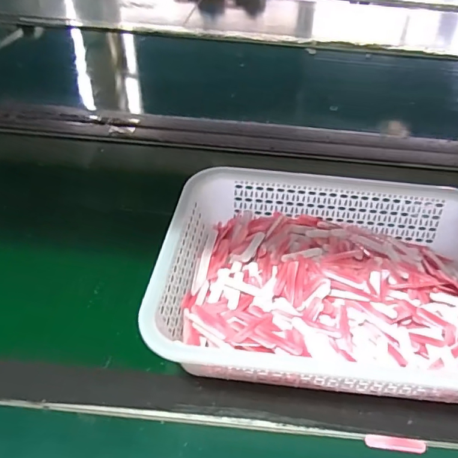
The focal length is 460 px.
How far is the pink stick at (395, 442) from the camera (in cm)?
39.6
